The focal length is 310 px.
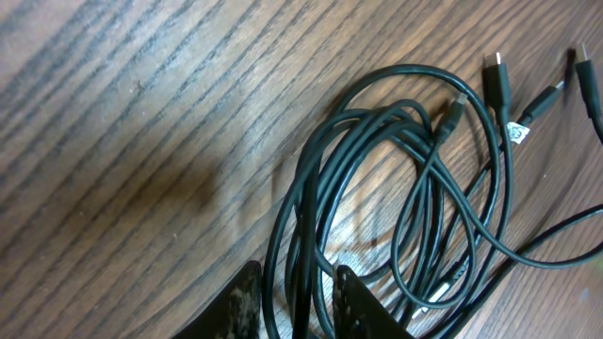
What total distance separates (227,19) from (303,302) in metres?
0.113

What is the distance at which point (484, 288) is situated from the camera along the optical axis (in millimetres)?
200

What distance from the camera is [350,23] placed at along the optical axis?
146 millimetres

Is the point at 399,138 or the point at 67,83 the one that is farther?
the point at 399,138

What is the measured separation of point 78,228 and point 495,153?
0.703ft

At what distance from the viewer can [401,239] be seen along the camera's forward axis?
0.563 feet

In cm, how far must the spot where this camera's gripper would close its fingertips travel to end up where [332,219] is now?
5.0

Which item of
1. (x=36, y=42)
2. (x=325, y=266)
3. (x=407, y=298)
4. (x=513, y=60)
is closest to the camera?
(x=36, y=42)

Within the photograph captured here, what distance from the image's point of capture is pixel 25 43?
104 millimetres

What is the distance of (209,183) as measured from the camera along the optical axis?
130mm

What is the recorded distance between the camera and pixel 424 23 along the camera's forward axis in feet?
0.529

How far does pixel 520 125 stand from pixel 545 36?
6.3cm

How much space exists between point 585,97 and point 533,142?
5.0 centimetres

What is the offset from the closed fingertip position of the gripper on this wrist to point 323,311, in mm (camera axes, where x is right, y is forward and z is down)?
(11, 48, 32)

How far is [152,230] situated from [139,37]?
7.6 cm

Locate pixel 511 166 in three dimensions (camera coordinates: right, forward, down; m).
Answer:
(0.128, 0.186, -0.002)

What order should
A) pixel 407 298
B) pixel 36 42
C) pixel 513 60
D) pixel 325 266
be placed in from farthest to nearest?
1. pixel 513 60
2. pixel 407 298
3. pixel 325 266
4. pixel 36 42

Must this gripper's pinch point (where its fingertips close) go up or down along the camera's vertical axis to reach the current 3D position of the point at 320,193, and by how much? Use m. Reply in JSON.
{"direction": "up", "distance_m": 0.023}

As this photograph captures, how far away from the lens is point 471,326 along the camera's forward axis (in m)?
0.201

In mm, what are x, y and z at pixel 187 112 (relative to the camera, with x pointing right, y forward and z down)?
(-47, 124, -23)

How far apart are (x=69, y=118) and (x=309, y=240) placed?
97mm

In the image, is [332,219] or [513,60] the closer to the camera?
[332,219]

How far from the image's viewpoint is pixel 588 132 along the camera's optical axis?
0.736 feet

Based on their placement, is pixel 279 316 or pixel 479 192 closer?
pixel 279 316

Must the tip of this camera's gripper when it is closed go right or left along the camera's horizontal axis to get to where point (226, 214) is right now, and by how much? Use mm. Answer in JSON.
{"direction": "left", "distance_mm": 32}

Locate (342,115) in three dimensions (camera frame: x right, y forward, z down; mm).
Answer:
(19, 142, -25)

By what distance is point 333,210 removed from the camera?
141mm
